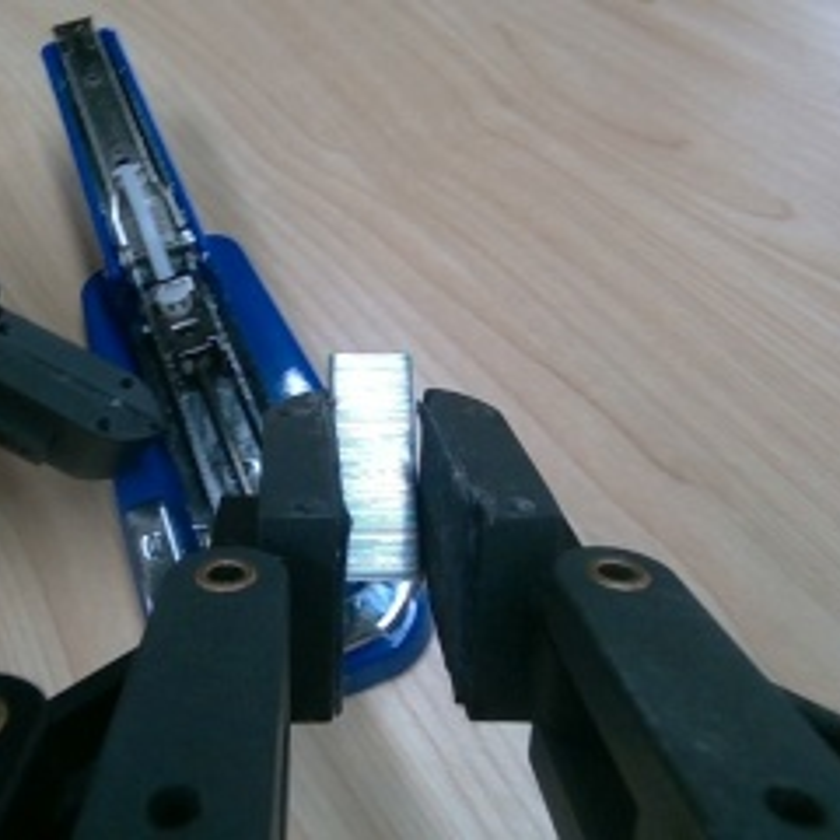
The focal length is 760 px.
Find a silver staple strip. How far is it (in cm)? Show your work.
Pixel: (365, 376)
Opposite edges: (369, 356), (386, 579)
Size in the image = √((386 - 369)² + (579 - 356)²) = 224 px
Actual size ≈ 2.9 cm
Depth = focal length × actual size / size in the image = 760 × 2.9 / 224 = 9.8 cm
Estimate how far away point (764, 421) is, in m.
0.184
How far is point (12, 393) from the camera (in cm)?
18.1
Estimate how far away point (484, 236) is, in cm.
23.3
